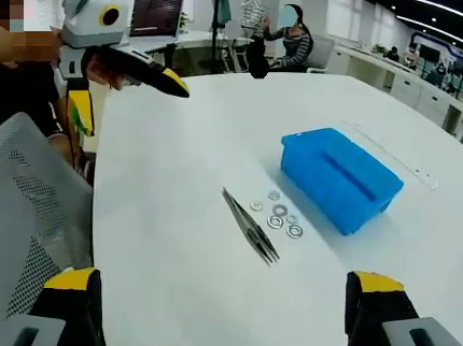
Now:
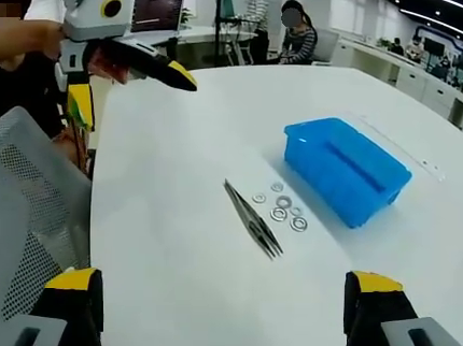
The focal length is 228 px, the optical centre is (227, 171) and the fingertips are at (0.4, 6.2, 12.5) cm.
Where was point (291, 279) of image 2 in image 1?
[287, 284]
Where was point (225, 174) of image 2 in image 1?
[223, 182]
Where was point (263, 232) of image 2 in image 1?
[260, 239]
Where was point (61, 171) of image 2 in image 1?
[63, 176]
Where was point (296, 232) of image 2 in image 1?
[292, 239]
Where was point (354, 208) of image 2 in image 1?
[348, 216]
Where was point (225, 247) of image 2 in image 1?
[223, 253]
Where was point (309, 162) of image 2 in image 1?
[305, 172]
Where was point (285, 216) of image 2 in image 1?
[282, 224]
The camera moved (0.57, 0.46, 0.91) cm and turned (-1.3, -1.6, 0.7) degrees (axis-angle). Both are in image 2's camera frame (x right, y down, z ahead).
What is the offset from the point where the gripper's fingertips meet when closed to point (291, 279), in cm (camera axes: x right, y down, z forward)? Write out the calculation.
In image 1: (287, 284)
Lens distortion: too large to triangulate
Depth by eye ≈ 19.2 cm
Right of the camera ≈ 6.0 cm
Down from the camera ≈ 10.3 cm
From the fingertips = (right, down, depth) − fingertips = (6.0, 10.3, 19.2) − (0.4, 6.2, 12.5) = (5.6, 4.1, 6.7) cm
Between the fingers? no
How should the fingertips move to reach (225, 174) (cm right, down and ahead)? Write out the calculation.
In image 1: (223, 182)
Lens distortion: small
Without the rotation = (223, 182) rotated by (1.3, 1.6, -0.7) degrees = (229, 177)
Parallax in x = 229 − 225 = 4 px, too small to triangulate
Depth by eye ≈ 31.0 cm
Right of the camera = (x − centre x) × depth ÷ focal length = (225 − 227) × 31.0 ÷ 228 = -0.3 cm
Down from the camera = (y − centre y) × depth ÷ focal length = (174 − 171) × 31.0 ÷ 228 = 0.4 cm
From the fingertips = (right, down, depth) − fingertips = (-0.3, 0.4, 31.0) − (0.4, 6.2, 12.5) = (-0.7, -5.8, 18.5) cm
Between the fingers? no
